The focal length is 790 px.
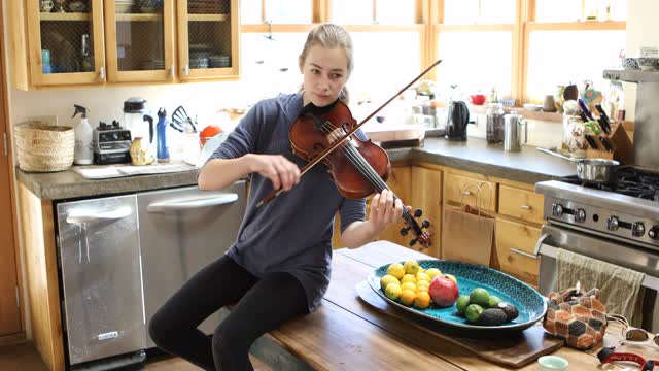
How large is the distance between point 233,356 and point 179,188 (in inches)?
65.1

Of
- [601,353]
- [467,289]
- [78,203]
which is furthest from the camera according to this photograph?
[78,203]

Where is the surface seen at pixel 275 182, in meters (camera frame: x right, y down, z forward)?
(-0.14, -0.01, 2.01)

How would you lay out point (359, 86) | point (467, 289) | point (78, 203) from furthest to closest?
1. point (359, 86)
2. point (78, 203)
3. point (467, 289)

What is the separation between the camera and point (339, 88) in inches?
91.4

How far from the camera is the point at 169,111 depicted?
4.18 meters

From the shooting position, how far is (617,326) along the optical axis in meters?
2.04

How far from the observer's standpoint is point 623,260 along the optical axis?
3.02 metres

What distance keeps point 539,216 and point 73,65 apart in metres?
2.21

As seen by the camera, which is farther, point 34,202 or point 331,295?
point 34,202

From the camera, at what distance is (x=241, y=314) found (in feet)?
6.90

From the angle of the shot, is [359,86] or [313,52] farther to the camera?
[359,86]

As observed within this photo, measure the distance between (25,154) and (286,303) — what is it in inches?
78.3

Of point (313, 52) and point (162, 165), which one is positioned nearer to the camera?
point (313, 52)

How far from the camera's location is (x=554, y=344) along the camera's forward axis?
6.22 ft

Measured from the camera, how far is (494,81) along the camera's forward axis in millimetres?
4676

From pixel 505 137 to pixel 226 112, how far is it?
4.86 ft

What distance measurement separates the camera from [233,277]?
7.69ft

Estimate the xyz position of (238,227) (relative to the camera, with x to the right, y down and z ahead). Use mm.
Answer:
(-433, 198, 3771)

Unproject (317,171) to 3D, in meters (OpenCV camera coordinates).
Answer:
(-0.04, -0.04, 2.36)

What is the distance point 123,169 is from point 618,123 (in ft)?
7.59

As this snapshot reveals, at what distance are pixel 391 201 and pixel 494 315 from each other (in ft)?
1.32

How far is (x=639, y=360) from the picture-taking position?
1.77 metres
